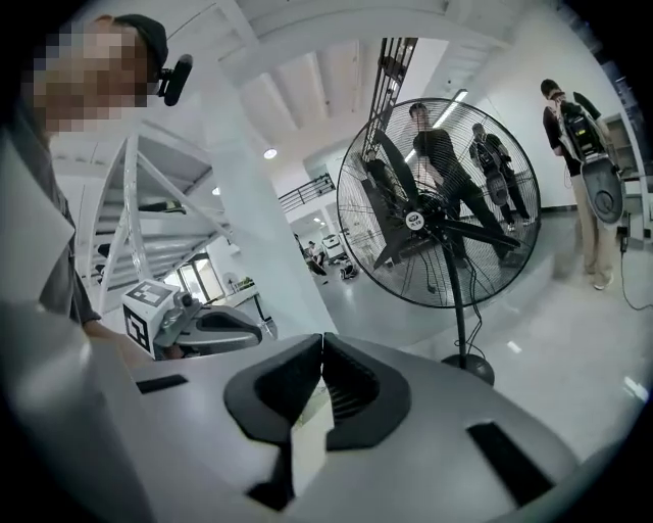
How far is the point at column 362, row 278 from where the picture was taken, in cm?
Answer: 303.2 cm or so.
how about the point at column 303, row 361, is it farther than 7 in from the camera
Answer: no
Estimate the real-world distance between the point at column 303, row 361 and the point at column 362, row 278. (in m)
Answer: Close to 3.056 m.
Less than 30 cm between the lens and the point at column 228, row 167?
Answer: no
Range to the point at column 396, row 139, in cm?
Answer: Approximately 41.9 cm.
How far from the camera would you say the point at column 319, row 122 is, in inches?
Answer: Around 185.7 in.
